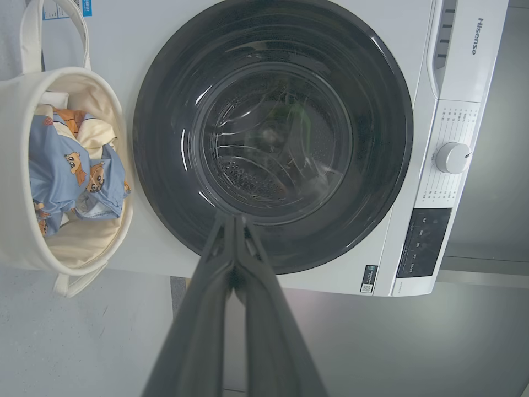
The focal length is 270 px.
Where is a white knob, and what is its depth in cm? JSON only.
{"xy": [452, 159], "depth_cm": 45.4}
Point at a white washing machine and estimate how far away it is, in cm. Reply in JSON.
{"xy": [351, 102], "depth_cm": 45.9}
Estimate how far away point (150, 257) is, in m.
0.62
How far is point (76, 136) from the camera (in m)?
0.43
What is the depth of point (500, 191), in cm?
107.9
